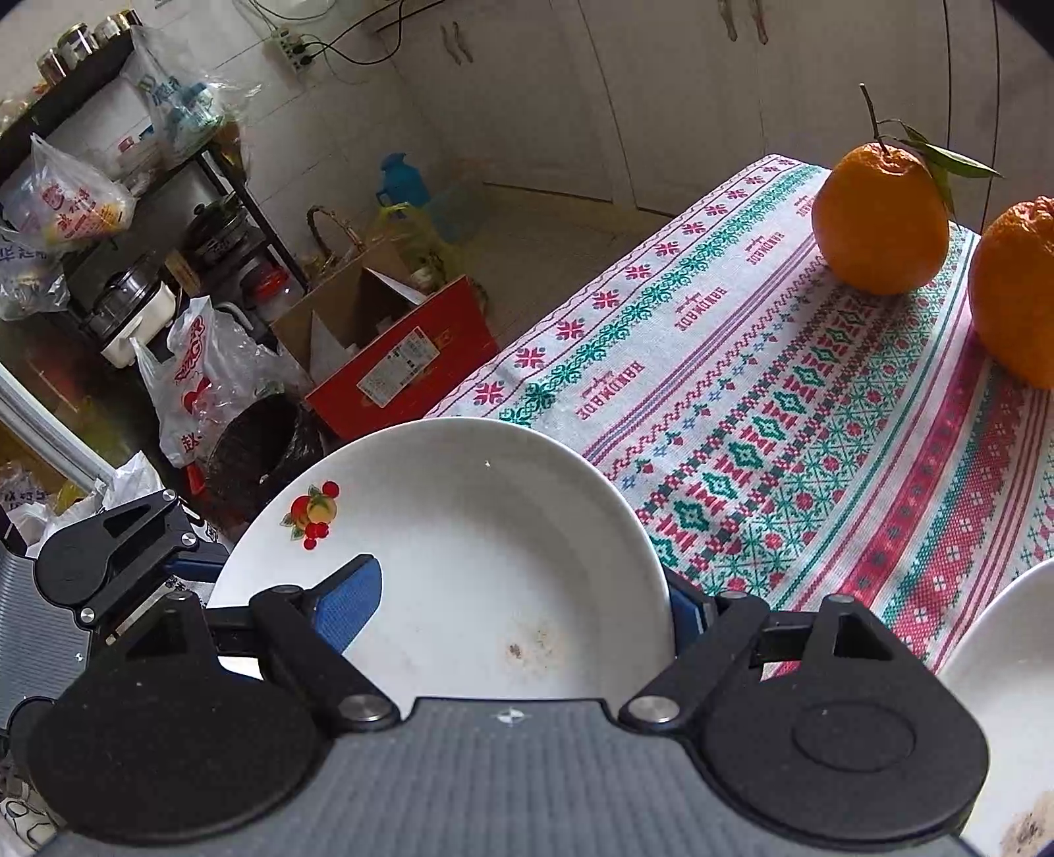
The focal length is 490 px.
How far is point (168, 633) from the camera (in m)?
0.075
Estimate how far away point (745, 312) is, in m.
0.227
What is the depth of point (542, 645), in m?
0.140
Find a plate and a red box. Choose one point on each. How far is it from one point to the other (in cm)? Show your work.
Plate: pixel (525, 584), depth ~ 15.2 cm
Red box: pixel (353, 298), depth ~ 94.7 cm
Gap in the image plane ~ 48.8 cm
Depth gap = 94.7 - 15.2 = 79.5 cm
Straight-line distance = sqrt(gap in the image plane**2 + depth gap**2) = sqrt(48.8**2 + 79.5**2) = 93.3 cm
